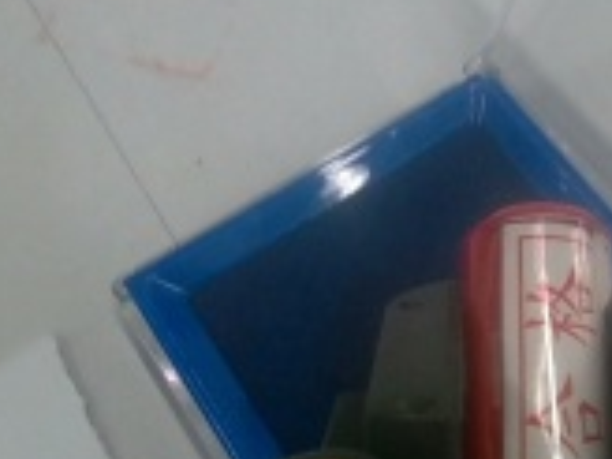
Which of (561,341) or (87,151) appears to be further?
(87,151)

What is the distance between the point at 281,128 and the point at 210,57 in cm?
2.7

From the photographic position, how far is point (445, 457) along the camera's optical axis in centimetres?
7.4

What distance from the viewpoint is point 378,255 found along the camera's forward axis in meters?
0.151

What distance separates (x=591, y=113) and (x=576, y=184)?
0.035 meters

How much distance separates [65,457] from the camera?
0.521ft

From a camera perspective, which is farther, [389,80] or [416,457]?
[389,80]

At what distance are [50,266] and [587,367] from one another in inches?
4.96

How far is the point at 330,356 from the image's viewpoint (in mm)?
144

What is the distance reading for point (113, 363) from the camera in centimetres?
16.7

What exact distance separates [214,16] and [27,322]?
8.3 centimetres

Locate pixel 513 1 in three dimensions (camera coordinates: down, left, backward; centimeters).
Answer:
(-5.5, -5.0, -19.4)

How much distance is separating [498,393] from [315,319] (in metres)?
0.066

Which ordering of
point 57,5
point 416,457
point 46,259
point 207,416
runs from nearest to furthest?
point 416,457 < point 207,416 < point 46,259 < point 57,5

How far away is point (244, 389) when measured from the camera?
0.471 ft

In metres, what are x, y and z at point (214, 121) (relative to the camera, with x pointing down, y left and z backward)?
(-0.024, 0.019, -0.191)

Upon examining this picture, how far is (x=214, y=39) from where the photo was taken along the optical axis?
0.661 ft

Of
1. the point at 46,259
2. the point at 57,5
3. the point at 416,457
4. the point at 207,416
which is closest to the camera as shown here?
the point at 416,457

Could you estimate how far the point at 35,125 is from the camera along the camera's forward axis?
0.197 m

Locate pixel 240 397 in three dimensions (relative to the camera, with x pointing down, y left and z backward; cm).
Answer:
(2.9, 1.1, -14.3)

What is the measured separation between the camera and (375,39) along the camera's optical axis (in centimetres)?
19.5

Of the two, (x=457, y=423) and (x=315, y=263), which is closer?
(x=457, y=423)
